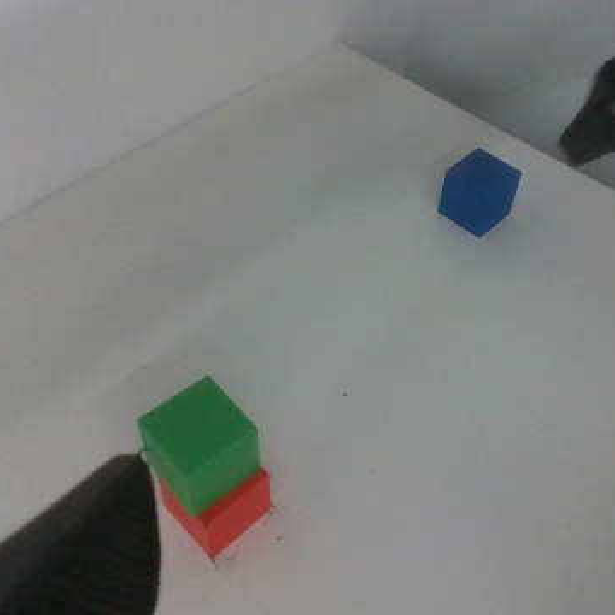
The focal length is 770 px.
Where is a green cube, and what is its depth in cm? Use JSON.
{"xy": [200, 436], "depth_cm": 43.8}
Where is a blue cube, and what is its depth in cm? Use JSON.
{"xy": [480, 178], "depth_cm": 67.9}
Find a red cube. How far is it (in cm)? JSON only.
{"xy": [216, 528], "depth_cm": 47.5}
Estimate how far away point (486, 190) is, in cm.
67.4
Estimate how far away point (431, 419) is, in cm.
58.1
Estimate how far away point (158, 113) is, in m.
0.769
